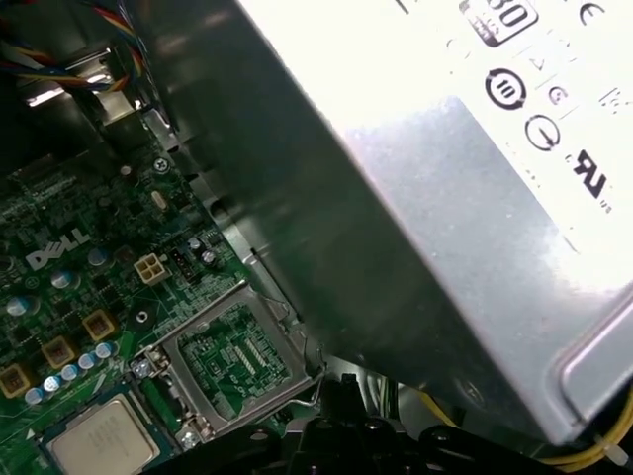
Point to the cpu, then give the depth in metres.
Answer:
(102, 442), 0.155 metres

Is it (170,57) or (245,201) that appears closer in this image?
(170,57)

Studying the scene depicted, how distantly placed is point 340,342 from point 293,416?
0.060 m

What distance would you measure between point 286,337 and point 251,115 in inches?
5.05

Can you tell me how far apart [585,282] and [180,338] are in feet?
0.525

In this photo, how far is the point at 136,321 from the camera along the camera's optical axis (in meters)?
0.172

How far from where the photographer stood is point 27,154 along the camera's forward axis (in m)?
0.127

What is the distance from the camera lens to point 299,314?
0.186m

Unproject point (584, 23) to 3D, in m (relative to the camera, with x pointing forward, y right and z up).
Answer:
(0.062, 0.043, 0.035)

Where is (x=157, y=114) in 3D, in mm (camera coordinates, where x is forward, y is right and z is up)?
(201, -82, 66)

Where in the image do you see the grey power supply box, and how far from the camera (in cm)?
(444, 217), 5.1 cm

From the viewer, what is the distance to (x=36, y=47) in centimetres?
13.3

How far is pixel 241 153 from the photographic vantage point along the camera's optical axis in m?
0.101

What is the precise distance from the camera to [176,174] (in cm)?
18.9

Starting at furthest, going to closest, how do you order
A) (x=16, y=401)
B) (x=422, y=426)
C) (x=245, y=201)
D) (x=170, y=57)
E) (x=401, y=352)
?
(x=422, y=426)
(x=16, y=401)
(x=245, y=201)
(x=170, y=57)
(x=401, y=352)

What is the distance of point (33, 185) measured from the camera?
176mm

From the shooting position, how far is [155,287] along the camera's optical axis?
0.579 feet

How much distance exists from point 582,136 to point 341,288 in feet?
0.183

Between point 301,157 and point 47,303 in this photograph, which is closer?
point 301,157
